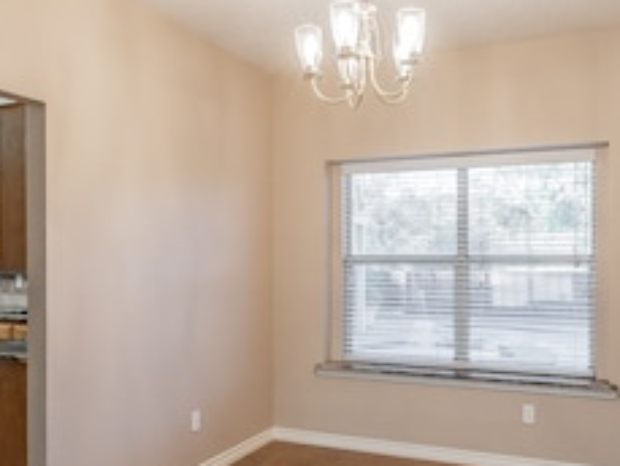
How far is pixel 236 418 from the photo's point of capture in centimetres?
423

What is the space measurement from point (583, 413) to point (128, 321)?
2704 mm

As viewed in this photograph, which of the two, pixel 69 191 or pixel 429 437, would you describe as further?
pixel 429 437

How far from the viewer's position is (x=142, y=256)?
3.46 metres

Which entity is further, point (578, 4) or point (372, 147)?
point (372, 147)

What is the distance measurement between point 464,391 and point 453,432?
0.28 m

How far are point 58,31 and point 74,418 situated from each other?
178 cm

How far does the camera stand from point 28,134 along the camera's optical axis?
2.97 meters

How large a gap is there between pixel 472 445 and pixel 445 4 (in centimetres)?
269

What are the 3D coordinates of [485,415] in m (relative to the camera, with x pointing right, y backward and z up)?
(1.15, -3.95, -1.19)

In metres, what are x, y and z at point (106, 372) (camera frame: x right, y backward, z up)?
(-1.00, -3.21, -0.71)

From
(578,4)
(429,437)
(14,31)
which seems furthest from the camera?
(429,437)

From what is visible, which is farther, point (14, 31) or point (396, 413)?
point (396, 413)

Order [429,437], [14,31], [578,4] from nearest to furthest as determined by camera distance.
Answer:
1. [14,31]
2. [578,4]
3. [429,437]

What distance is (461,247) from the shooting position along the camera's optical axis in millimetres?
4173

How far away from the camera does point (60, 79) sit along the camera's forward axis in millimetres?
3013

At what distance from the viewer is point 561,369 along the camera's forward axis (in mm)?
3856

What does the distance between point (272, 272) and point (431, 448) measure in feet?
5.48

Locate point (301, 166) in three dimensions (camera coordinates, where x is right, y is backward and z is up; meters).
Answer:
(-0.03, -4.60, 0.46)

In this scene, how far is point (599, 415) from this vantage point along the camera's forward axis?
3655 millimetres

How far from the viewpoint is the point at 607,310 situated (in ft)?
12.1

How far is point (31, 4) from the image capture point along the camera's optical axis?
2.87 m

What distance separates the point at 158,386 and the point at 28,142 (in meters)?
1.45
